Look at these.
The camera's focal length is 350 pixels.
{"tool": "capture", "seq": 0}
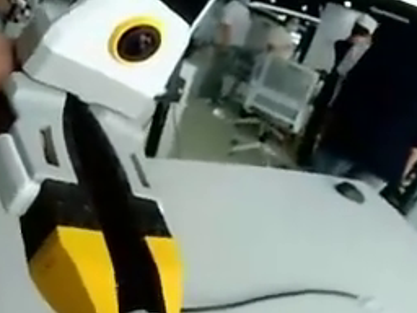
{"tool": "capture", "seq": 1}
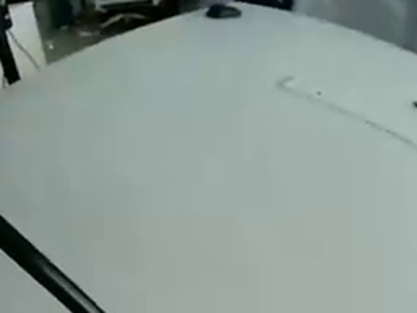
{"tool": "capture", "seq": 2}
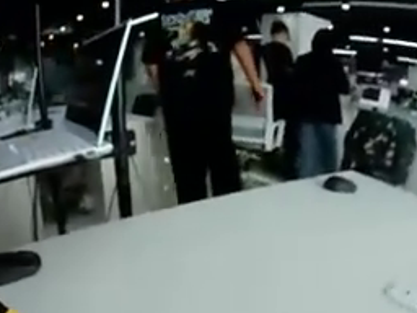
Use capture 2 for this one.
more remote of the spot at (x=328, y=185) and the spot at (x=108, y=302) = The spot at (x=328, y=185)
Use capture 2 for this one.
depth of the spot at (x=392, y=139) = 242.8 cm
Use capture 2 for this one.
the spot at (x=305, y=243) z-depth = 59.7 cm
